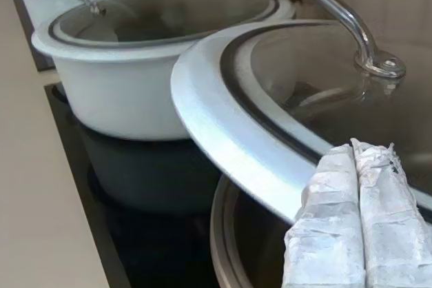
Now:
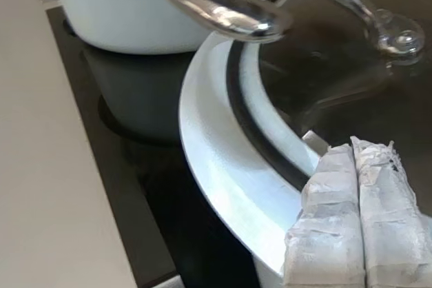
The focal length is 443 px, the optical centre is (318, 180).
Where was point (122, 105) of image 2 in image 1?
[121, 190]
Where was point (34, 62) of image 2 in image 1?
[35, 141]
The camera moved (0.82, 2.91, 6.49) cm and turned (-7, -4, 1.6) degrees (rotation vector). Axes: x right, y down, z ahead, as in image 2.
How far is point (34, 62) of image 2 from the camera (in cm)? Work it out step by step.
Match in image 1: (35, 141)
Lens distortion: small
With the camera's turn undone = (35, 141) rotated by (7, 4, -1.6) degrees = (71, 96)
Shift in x = 71 - 34 = 37 px
Pixels from centre = 71 - 318 = -247 px
Depth = (focal length * move right - pixels from centre * move ahead) / shift = (443 * 0.82 - (-247) * 6.49) / 37 = (363.26 - (-1603.03)) / 37 = 1966.29 / 37 = 53.1 cm
